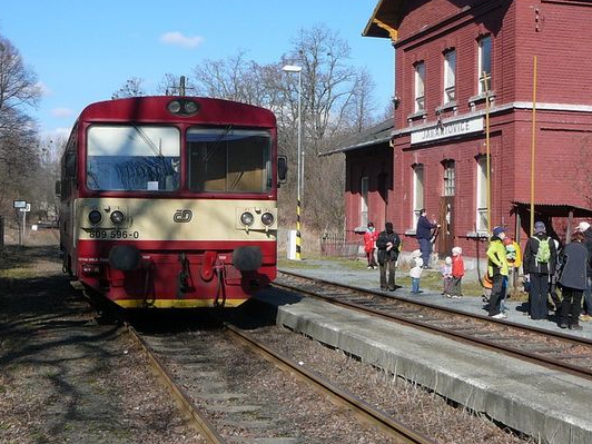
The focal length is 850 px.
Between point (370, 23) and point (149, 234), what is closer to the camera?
point (149, 234)

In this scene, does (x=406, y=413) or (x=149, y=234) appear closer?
(x=406, y=413)

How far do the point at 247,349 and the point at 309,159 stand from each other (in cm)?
4662

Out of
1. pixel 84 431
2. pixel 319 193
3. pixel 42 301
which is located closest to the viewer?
pixel 84 431

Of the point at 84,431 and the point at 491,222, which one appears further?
the point at 491,222

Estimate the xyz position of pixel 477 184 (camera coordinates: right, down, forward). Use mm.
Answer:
(5131, -1069, 24112)

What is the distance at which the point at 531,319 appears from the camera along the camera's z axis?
14418 mm

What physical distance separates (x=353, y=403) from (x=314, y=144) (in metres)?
52.6

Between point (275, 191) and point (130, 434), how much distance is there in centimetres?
548

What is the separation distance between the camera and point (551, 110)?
73.4 feet

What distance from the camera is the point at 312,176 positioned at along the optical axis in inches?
2160

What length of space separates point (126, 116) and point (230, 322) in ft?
14.4

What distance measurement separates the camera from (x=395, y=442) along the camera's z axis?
268 inches

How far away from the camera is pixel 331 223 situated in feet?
155

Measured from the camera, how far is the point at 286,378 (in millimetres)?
9460

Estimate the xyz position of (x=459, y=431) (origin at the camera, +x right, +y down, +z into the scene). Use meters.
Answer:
(1.39, 1.79, 7.30)

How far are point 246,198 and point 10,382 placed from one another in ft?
14.0

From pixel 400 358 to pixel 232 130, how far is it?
166 inches

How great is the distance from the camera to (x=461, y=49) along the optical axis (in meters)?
25.0

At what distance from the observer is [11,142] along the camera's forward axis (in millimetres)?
54771

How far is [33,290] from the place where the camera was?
19119mm

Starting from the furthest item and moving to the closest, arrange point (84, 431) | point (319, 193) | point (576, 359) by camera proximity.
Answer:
point (319, 193), point (576, 359), point (84, 431)

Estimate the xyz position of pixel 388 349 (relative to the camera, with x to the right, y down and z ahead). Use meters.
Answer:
(1.08, 1.49, 9.90)
